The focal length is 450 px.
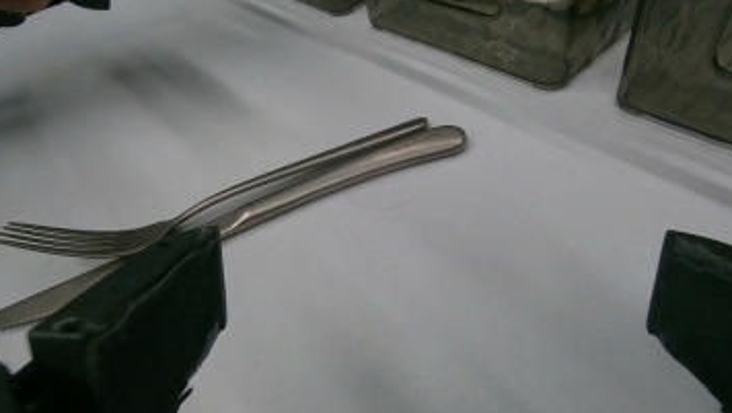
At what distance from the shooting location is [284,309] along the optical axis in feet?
0.57

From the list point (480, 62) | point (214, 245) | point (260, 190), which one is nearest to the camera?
point (214, 245)

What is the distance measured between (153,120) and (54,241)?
9.9 centimetres

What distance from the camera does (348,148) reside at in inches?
8.62

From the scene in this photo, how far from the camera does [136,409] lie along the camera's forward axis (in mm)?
64

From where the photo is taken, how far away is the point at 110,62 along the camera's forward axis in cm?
36.7

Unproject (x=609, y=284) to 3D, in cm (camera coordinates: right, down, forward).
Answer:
(8.3, 2.7, 14.7)

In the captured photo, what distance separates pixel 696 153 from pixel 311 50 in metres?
0.23

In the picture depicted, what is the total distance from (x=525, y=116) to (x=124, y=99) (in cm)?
26.9

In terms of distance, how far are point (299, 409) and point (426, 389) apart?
0.04 metres

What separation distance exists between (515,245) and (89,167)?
24.6 cm

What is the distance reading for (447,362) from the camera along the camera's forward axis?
144 mm

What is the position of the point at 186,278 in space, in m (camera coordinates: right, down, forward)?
(-0.029, 0.012, 0.075)

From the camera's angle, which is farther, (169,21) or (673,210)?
(169,21)

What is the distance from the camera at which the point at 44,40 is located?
1.403ft

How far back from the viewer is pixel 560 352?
0.450ft

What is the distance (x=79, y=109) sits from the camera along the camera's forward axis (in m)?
0.32

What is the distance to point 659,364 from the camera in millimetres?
127

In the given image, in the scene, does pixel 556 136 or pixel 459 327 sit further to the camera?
pixel 556 136

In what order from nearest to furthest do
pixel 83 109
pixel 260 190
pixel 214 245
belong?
pixel 214 245 → pixel 260 190 → pixel 83 109

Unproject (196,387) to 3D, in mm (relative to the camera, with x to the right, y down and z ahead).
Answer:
(-60, 64, 161)
